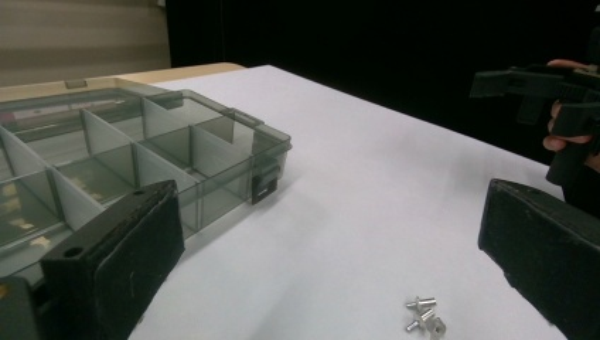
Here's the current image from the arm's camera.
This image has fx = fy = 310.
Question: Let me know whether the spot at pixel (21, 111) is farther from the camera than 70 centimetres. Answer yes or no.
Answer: no

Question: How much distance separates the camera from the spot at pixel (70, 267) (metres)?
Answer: 0.051 metres

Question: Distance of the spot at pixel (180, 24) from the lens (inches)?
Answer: 46.5 inches

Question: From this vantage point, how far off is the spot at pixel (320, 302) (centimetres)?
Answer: 17.3 centimetres

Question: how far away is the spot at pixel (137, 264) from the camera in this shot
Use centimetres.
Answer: 6.6 centimetres

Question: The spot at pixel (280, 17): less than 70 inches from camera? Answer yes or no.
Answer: yes

